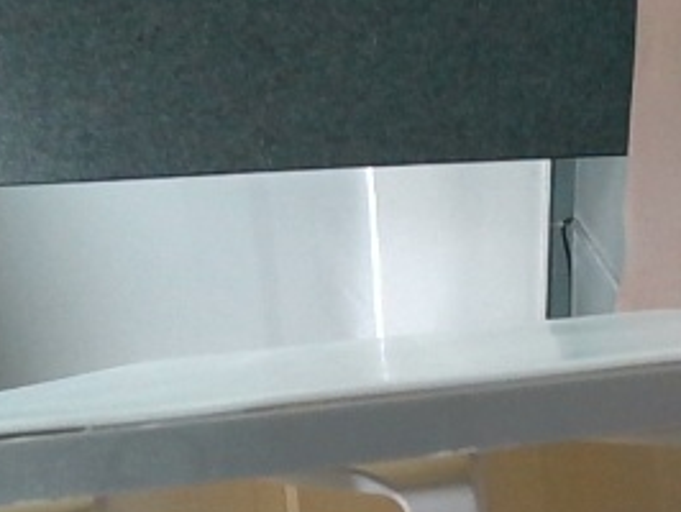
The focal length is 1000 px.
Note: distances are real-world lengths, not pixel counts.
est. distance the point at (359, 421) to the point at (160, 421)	3.1 centimetres.
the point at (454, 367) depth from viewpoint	16.9 centimetres.
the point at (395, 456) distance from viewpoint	16.0 centimetres.
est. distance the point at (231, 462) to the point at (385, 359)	4.2 centimetres.
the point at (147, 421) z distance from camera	16.2 centimetres.
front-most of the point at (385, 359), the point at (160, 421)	The point at (160, 421).
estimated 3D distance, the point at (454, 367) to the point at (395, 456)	1.9 centimetres.
